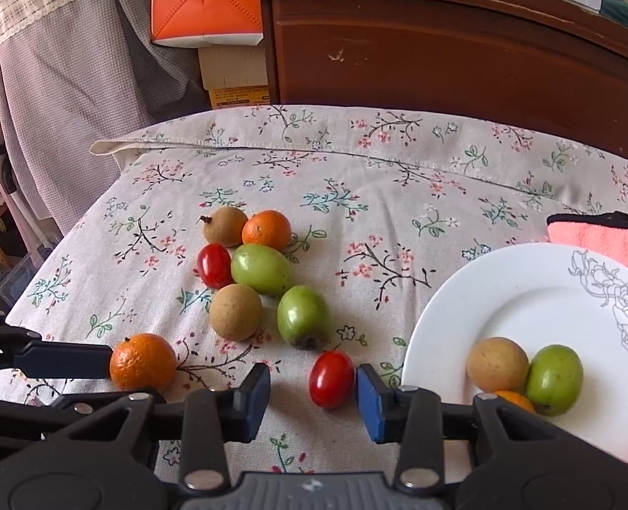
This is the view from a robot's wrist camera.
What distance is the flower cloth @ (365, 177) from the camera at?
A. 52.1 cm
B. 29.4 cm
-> B.
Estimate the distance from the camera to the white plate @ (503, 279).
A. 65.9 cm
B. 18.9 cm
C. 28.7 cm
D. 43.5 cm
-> B.
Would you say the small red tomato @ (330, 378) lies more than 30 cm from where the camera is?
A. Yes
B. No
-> B.
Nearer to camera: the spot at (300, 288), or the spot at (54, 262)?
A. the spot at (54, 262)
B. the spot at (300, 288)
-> B.
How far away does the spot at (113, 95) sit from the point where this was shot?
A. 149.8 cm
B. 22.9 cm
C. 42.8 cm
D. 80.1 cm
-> C.
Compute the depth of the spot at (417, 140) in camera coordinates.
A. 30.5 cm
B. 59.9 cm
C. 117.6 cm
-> A.
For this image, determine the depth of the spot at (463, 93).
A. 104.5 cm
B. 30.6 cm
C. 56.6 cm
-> B.
